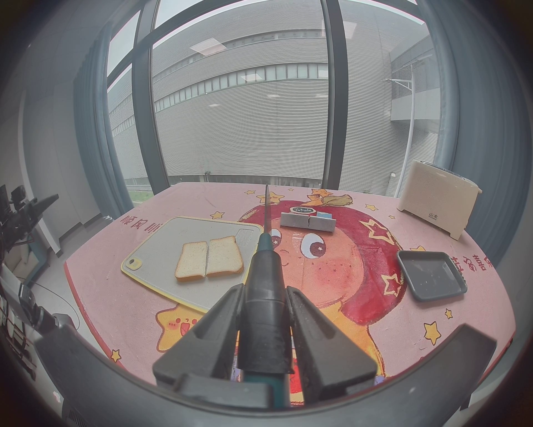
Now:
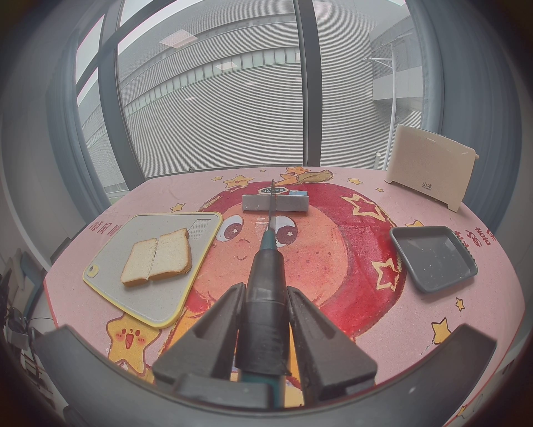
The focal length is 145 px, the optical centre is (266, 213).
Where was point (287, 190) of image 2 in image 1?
[315, 211]
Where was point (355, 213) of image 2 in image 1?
[370, 236]
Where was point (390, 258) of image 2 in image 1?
[395, 274]
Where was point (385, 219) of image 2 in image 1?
[394, 243]
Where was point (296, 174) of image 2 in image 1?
[321, 196]
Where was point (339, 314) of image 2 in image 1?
[357, 309]
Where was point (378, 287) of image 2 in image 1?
[385, 293]
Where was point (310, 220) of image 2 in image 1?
[335, 239]
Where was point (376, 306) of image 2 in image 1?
[383, 306]
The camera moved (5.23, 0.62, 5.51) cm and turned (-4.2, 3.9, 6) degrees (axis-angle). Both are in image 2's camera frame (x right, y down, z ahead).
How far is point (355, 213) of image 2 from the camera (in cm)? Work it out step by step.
Same point in image 1: (370, 236)
Lens distortion: too large to triangulate
Estimated depth ≈ 23.0 cm
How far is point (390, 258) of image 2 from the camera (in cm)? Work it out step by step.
Same point in image 1: (395, 274)
Lens distortion: too large to triangulate
Estimated depth ≈ 14.6 cm
